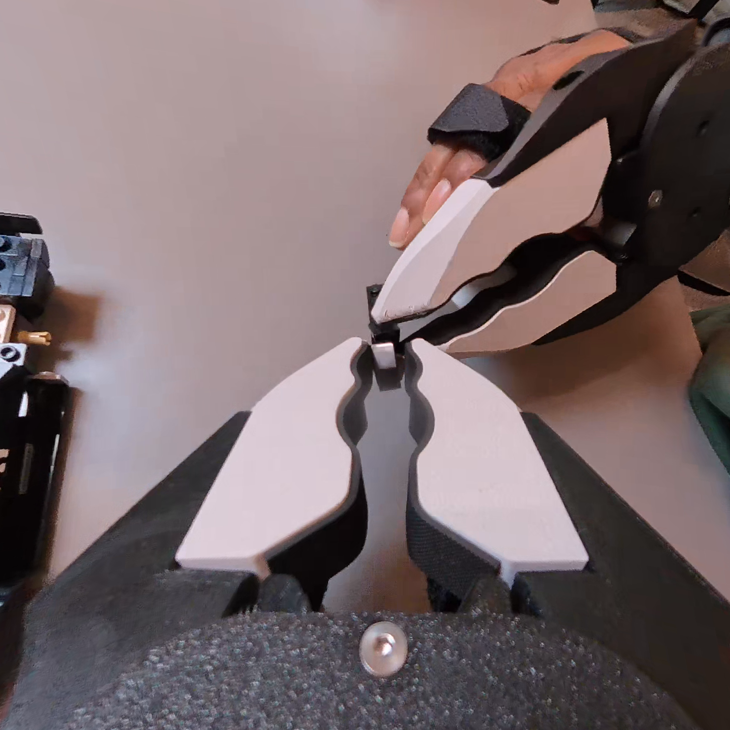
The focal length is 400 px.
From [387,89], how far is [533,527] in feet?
1.006

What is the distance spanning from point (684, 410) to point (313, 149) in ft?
0.937

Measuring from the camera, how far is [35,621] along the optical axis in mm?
131

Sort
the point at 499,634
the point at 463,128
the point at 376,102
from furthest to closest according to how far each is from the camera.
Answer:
the point at 376,102
the point at 463,128
the point at 499,634

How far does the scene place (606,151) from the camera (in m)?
0.123

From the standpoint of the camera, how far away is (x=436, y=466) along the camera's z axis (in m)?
0.079

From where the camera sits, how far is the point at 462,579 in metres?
0.067

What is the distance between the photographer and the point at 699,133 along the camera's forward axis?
12.6cm

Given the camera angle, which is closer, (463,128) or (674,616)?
(674,616)

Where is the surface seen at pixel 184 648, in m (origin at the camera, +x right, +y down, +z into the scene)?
(-0.022, 0.035, 0.050)

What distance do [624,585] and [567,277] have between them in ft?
0.380

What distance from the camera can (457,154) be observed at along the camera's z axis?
0.140 meters

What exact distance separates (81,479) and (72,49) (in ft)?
0.736

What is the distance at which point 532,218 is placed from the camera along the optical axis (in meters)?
0.128

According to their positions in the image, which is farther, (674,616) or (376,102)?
(376,102)

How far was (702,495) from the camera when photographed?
22.4cm

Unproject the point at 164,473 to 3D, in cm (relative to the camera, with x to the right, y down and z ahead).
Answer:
(-7.7, 4.2, 16.2)

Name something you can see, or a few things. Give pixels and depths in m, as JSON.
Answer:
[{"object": "counter", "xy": [173, 103], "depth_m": 0.229}]
